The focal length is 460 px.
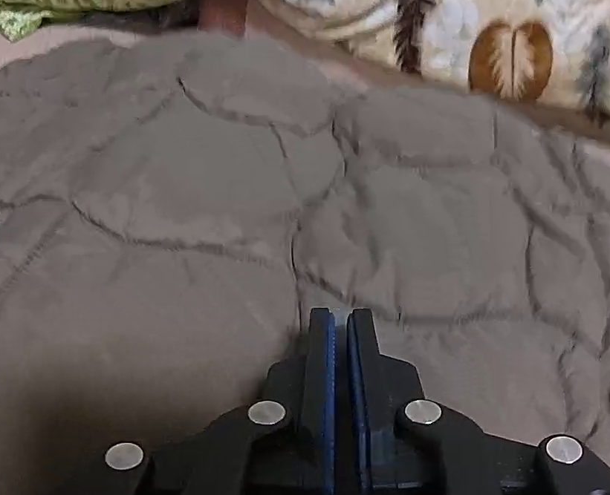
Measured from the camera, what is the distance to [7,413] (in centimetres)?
10.2

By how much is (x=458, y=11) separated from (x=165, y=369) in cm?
57.1

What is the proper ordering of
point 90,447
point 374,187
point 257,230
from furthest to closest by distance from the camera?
1. point 374,187
2. point 257,230
3. point 90,447

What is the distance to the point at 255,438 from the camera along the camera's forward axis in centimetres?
7.3

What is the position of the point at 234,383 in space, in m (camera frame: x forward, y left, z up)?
(0.124, 0.020, -0.038)

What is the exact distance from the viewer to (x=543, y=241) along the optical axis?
18.0cm

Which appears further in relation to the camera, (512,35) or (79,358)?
(512,35)

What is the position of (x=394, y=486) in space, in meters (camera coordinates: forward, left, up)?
(0.066, -0.014, -0.039)

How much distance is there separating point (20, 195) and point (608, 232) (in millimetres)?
281

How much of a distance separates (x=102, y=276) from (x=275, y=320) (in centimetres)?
5.7

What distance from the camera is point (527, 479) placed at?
0.063 m

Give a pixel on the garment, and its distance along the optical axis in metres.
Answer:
(229, 195), 0.172 metres

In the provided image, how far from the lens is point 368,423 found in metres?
0.079

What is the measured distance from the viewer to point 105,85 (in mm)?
244

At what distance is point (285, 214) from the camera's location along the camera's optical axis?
17.4 centimetres

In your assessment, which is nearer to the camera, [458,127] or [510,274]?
[510,274]

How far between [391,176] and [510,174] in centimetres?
6.6

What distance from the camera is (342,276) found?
15.7 cm
